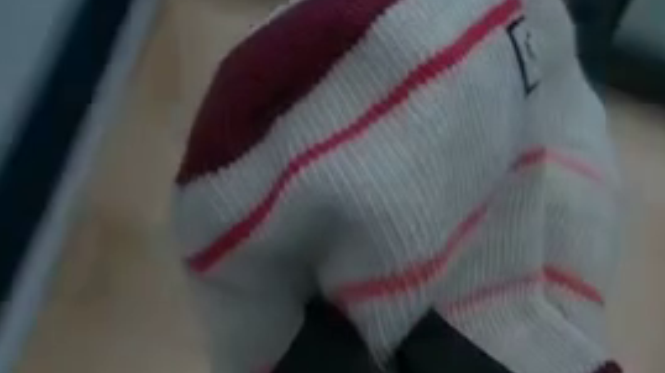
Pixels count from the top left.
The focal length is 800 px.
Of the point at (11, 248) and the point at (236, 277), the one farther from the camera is the point at (11, 248).
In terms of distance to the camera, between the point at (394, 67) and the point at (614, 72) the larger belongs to the point at (614, 72).
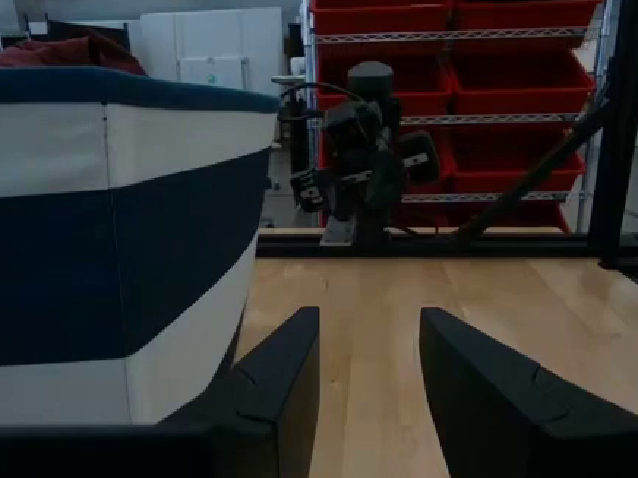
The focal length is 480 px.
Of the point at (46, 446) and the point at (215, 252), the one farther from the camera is the point at (215, 252).
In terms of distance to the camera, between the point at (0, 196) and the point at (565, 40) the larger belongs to the point at (565, 40).
